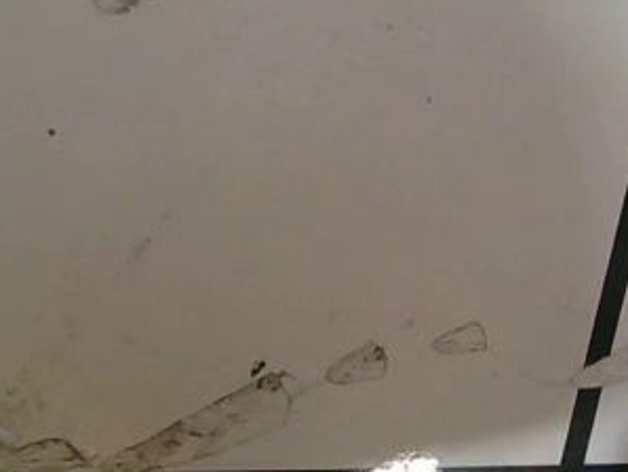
What's the camera depth reading for point (546, 270)?
A. 10.0 centimetres B. 4.7 centimetres
Answer: A
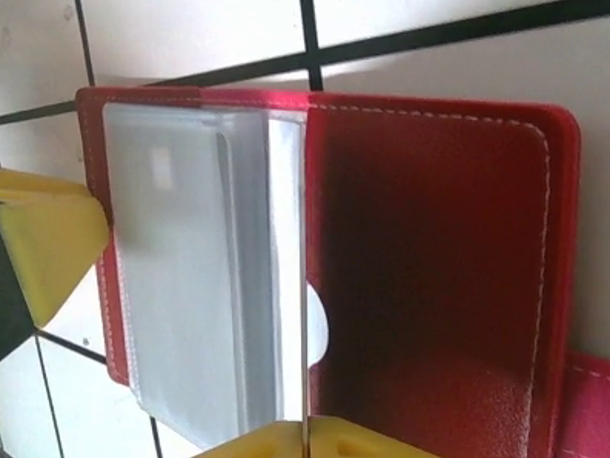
What's the camera depth reading for point (186, 46)?
A. 22.6 centimetres B. 16.1 centimetres C. 8.2 centimetres D. 11.5 centimetres
Answer: B
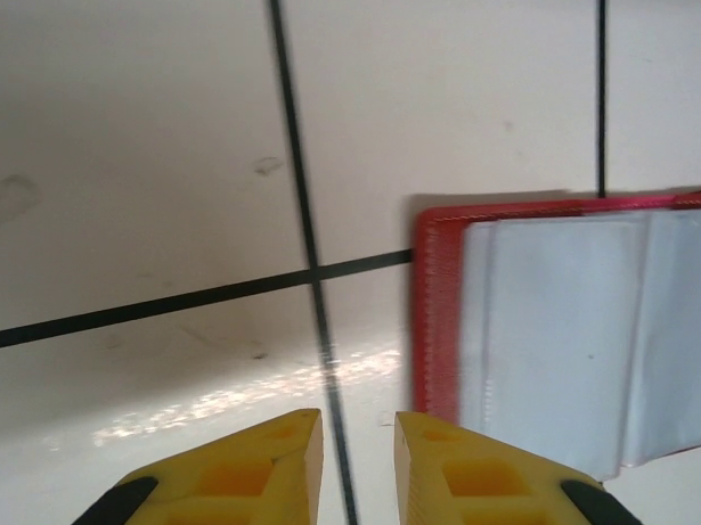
What's the camera depth reading for point (233, 175)?
A. 11.1 centimetres B. 21.2 centimetres C. 5.8 centimetres D. 40.5 centimetres
Answer: A
